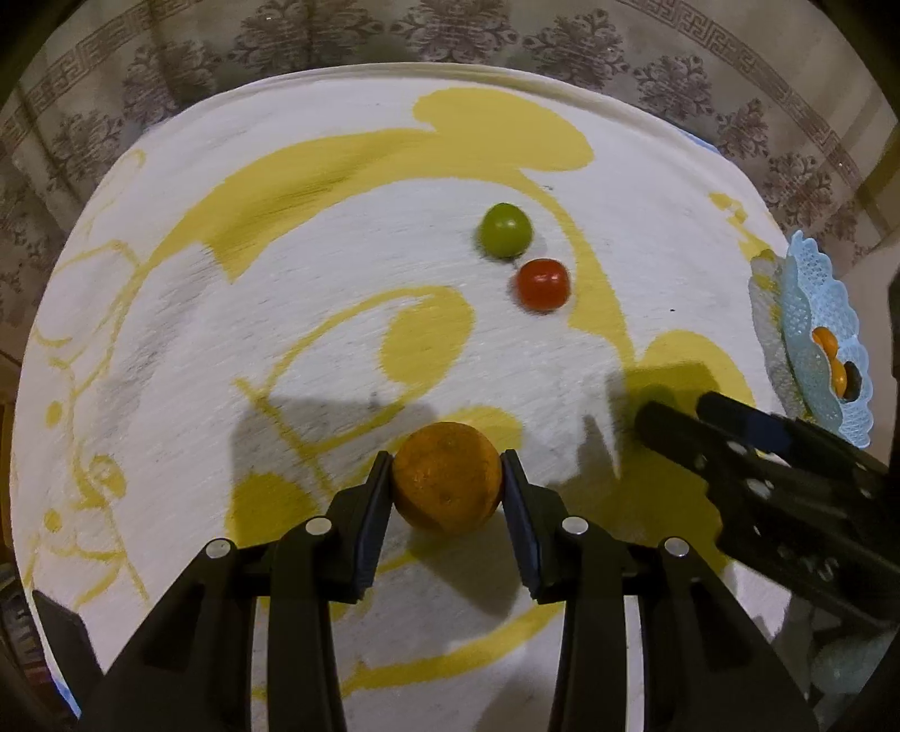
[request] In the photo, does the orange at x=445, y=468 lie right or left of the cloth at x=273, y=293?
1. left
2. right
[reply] 2
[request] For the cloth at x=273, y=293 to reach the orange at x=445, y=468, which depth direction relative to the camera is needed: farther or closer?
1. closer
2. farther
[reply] 1
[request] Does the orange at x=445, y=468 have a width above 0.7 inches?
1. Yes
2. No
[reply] 1
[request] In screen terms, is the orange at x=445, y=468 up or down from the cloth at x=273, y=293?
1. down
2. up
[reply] 1
